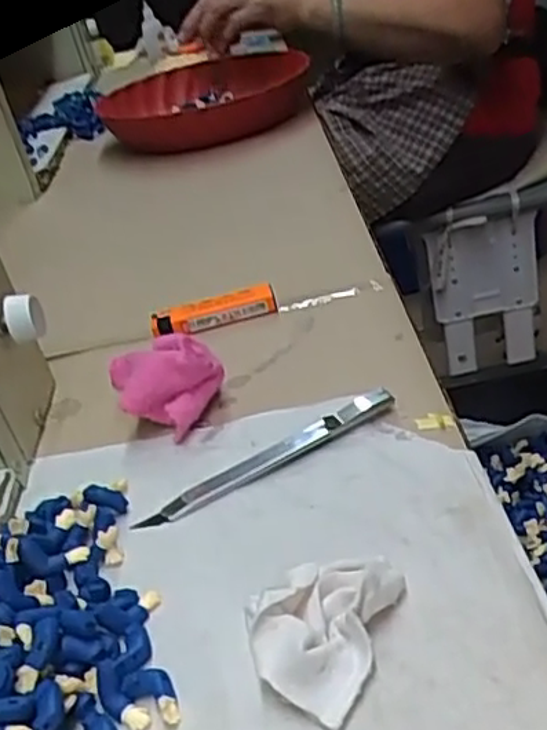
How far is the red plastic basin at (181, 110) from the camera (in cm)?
92.3
